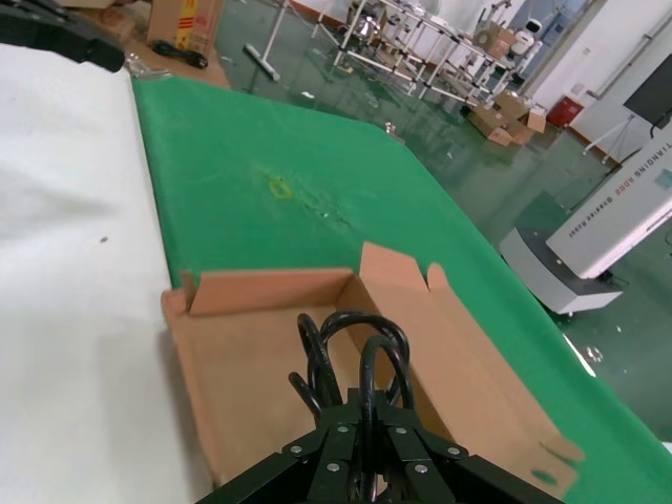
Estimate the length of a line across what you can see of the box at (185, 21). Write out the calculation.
Physical size ≈ 22.9 cm
Endpoints: (150, 14), (216, 28)
Size in the image = √((216 − 150)² + (28 − 14)²) = 67 px
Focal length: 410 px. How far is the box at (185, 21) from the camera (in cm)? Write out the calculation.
Distance = focal length × physical size ÷ size in the image = 410 × 22.9 ÷ 67 = 140.1 cm
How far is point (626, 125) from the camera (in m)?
5.934
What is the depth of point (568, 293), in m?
2.062
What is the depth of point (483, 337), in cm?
57.3
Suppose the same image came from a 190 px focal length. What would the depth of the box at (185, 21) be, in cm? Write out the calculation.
Distance = focal length × physical size ÷ size in the image = 190 × 22.9 ÷ 67 = 64.9 cm
